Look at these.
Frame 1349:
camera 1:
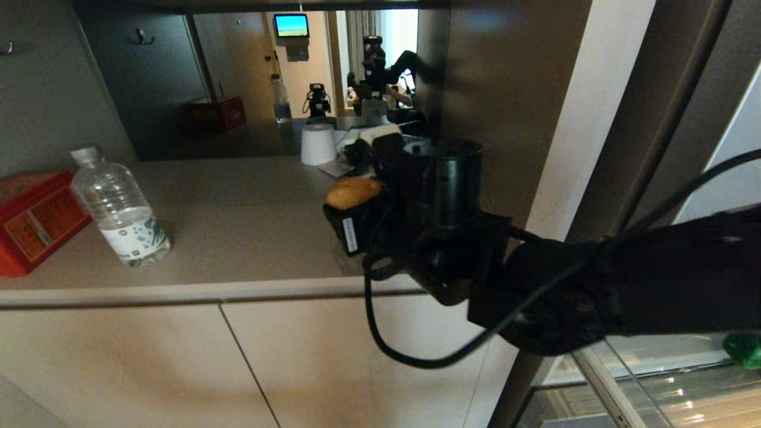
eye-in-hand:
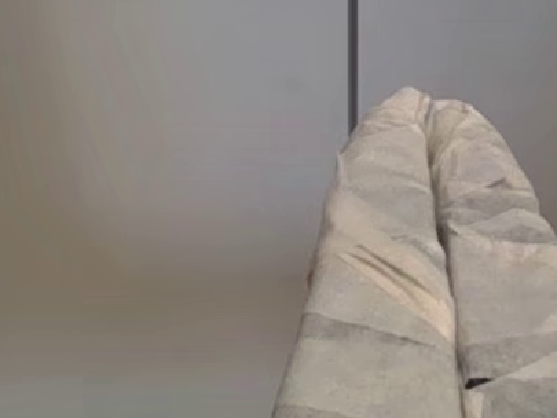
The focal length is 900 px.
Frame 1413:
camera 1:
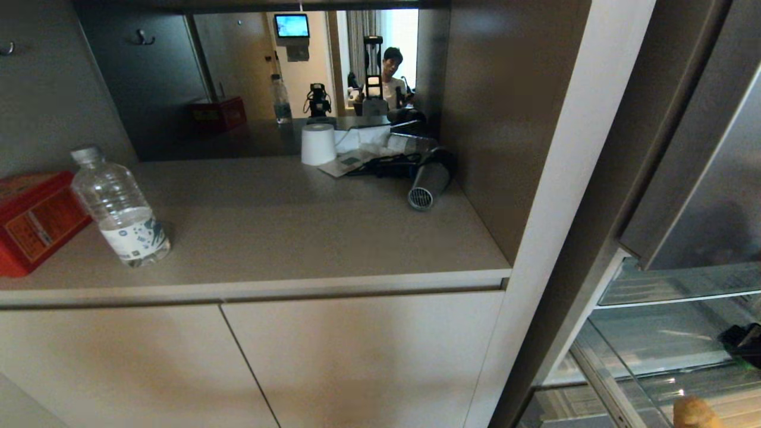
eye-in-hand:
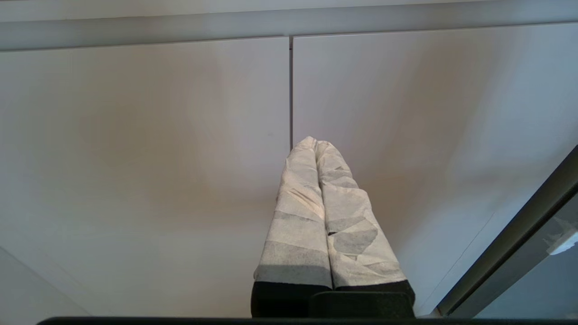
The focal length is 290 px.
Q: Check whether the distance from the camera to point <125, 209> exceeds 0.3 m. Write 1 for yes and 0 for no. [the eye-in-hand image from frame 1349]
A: 1
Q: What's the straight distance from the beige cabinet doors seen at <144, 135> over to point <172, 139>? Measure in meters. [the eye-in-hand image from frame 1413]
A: 0.04
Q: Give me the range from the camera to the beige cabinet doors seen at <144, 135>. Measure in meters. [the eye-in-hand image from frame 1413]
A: 0.39
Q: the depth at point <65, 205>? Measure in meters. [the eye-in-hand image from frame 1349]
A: 0.46
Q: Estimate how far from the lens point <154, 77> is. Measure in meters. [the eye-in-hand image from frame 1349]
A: 0.41
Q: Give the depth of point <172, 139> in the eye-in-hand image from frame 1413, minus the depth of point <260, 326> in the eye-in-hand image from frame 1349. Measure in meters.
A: -0.15
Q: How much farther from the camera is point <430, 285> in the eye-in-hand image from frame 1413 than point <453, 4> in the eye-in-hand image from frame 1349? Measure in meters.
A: 0.52
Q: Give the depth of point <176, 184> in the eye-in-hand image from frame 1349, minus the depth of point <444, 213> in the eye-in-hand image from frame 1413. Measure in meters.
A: -0.17
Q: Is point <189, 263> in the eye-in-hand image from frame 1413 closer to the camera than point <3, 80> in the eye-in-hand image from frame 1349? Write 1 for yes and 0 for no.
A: 0
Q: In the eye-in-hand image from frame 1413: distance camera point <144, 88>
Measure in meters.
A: 0.35
